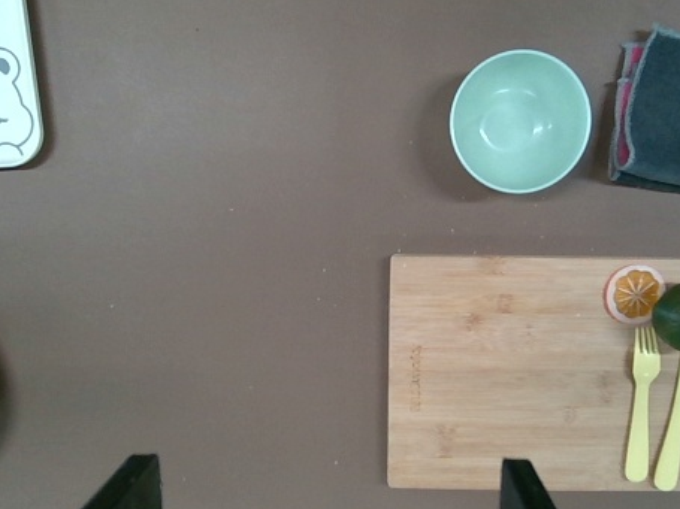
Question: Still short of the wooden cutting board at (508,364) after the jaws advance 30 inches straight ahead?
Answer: No.

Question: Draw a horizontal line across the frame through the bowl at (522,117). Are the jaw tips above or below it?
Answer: Below.

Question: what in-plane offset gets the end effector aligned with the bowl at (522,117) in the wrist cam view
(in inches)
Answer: Right 5.9 inches, then up 5.9 inches.

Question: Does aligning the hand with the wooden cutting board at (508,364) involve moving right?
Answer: Yes.

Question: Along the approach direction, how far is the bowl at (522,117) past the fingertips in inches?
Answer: Approximately 14.9 inches.

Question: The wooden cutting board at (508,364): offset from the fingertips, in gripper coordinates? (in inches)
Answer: Right 5.7 inches, then down 3.4 inches, then forward 15.3 inches.

